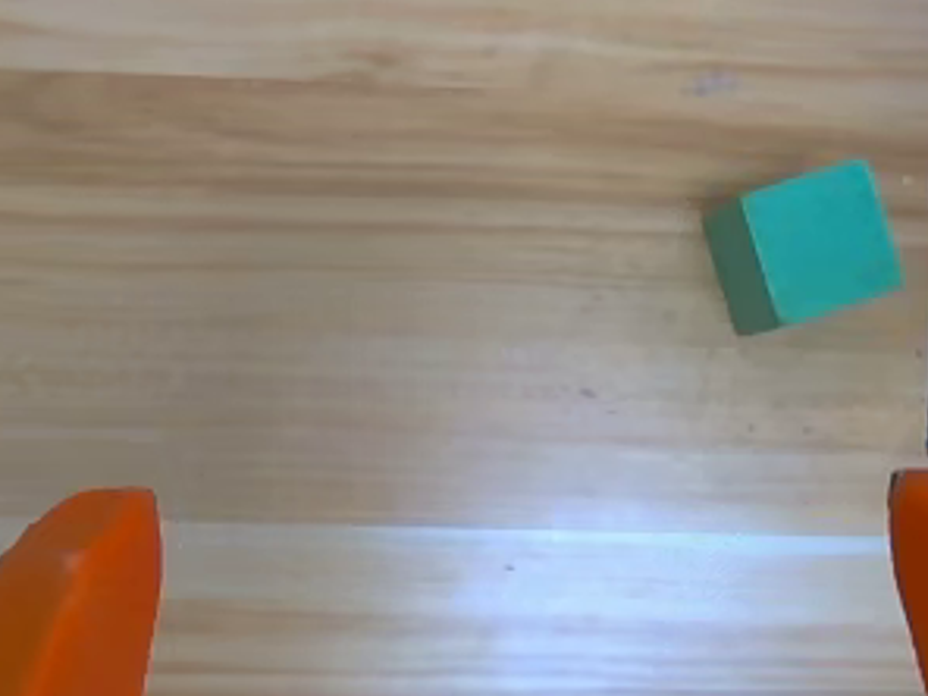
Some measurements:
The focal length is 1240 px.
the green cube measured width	50 millimetres
